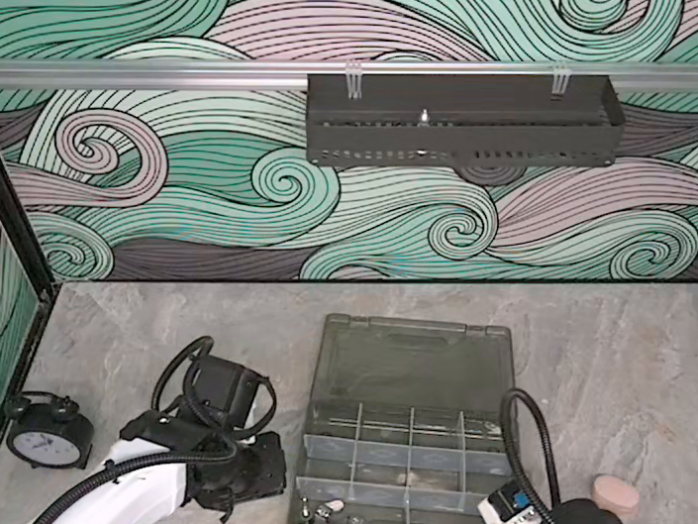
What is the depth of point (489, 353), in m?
1.157
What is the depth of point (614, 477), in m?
0.992
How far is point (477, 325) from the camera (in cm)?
117.1
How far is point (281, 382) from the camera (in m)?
1.106
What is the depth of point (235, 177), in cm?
112.5
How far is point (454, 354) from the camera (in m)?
1.158
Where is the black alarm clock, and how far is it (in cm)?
(49, 431), 93.8 cm
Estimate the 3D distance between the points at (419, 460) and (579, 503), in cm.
35.7
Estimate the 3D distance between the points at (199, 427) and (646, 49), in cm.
77.4
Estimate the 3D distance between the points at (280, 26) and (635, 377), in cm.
73.2
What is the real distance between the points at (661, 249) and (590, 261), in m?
0.123
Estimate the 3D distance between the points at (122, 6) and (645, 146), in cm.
75.4
